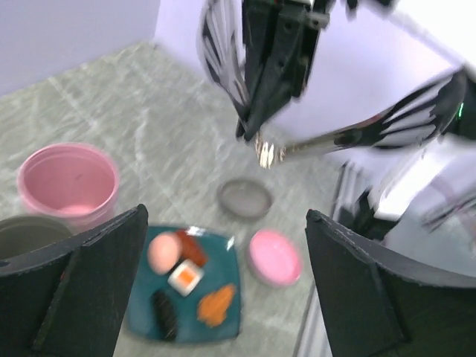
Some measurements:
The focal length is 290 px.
- my fingertips and the pink egg-like ball @ (164,251): how far apart, in mm? Return JSON.
- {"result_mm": 327}
- How far are the pincers' tips from the teal plate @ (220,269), in mm? Return JSON.
- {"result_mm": 375}
